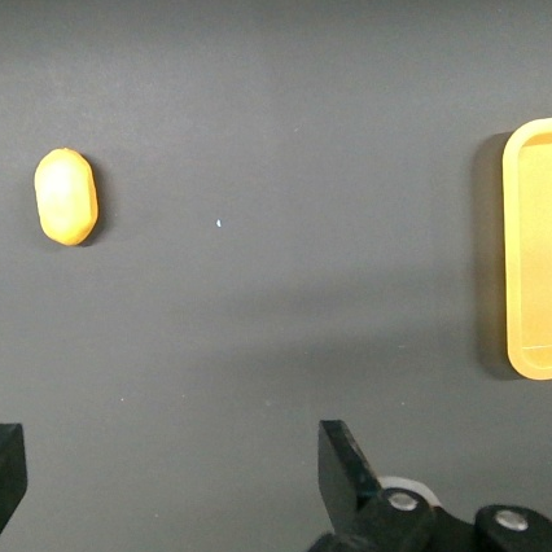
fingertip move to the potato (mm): 122 left / 98 up / 318 forward
